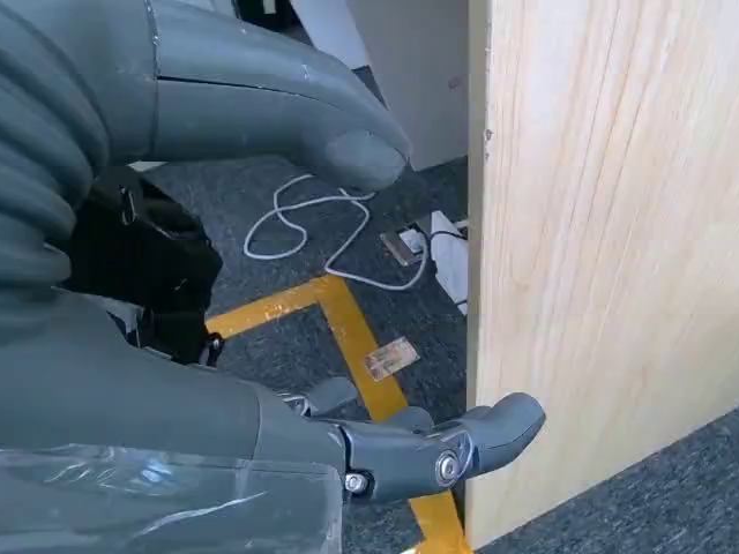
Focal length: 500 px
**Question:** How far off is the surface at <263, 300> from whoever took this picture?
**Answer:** 96.7 cm

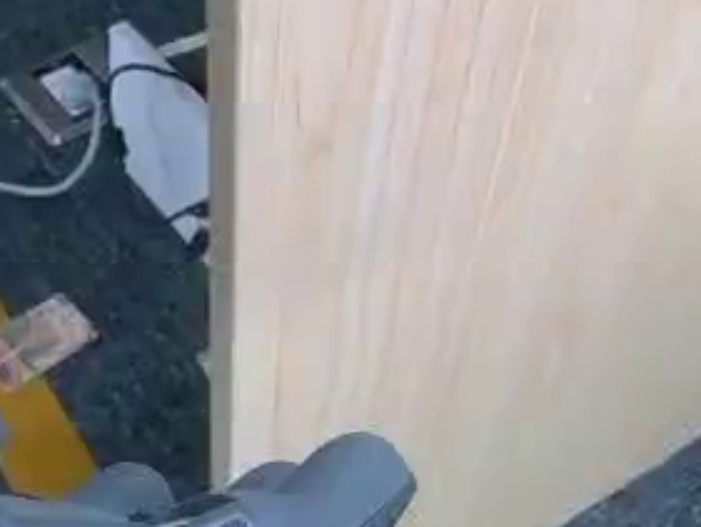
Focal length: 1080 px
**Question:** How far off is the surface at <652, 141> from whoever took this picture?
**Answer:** 45.0 cm

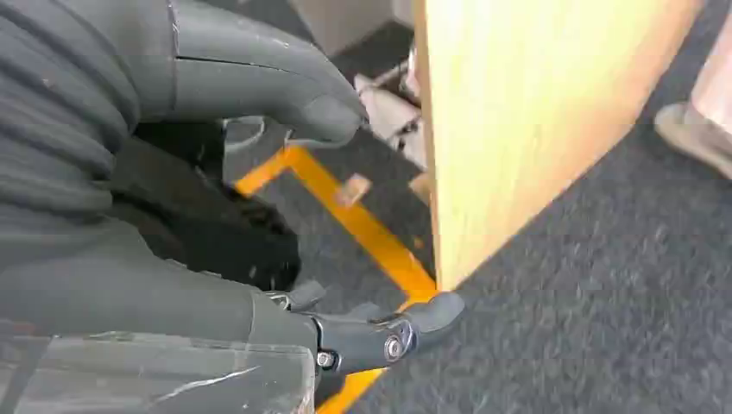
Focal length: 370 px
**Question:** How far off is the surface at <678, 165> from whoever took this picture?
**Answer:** 60.0 cm

